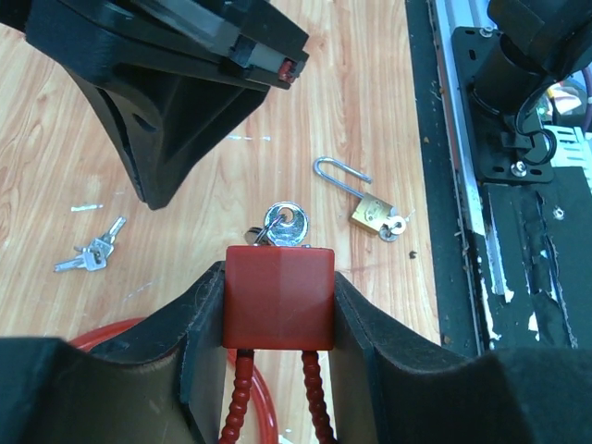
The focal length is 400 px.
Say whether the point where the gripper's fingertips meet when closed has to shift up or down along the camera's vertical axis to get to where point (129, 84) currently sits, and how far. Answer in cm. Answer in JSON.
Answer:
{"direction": "up", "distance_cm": 5.8}

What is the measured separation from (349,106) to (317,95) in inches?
1.33

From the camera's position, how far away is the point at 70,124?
36.9 centimetres

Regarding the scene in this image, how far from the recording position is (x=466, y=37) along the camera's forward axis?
1.458ft

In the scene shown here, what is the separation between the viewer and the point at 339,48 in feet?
1.431

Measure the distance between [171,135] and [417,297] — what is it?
23.7 cm

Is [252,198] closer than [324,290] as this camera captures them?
No

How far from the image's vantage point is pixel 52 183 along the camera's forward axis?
340 mm

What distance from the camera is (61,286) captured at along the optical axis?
30.2 centimetres

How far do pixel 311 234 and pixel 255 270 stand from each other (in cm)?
22.1

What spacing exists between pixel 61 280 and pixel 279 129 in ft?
0.753

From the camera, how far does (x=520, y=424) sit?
3.3cm

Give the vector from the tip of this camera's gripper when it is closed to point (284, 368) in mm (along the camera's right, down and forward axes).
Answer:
(-3, 87, 141)

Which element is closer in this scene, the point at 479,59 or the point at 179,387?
the point at 179,387

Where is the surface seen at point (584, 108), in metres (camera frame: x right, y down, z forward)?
(0.295, -0.116, 0.417)

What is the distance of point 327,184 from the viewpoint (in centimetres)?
36.0

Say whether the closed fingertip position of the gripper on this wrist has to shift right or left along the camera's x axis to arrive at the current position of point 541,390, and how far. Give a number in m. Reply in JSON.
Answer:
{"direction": "right", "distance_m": 0.026}

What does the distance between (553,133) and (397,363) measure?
420 mm

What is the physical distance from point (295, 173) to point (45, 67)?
28.2cm

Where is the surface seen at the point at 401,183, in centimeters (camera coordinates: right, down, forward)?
(9.6, -3.5, 36.6)

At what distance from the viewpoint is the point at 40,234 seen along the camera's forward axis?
12.57 inches

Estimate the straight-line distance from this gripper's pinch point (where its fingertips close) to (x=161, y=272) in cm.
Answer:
19.4

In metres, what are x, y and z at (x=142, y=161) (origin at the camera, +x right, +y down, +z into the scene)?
(-0.062, -0.024, 0.158)

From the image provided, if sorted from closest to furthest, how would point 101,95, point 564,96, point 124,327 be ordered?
point 101,95, point 124,327, point 564,96

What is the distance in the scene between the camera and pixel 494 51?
1.194 ft

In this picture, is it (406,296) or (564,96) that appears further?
(564,96)

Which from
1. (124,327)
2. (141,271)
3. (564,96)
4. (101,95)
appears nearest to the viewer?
(101,95)
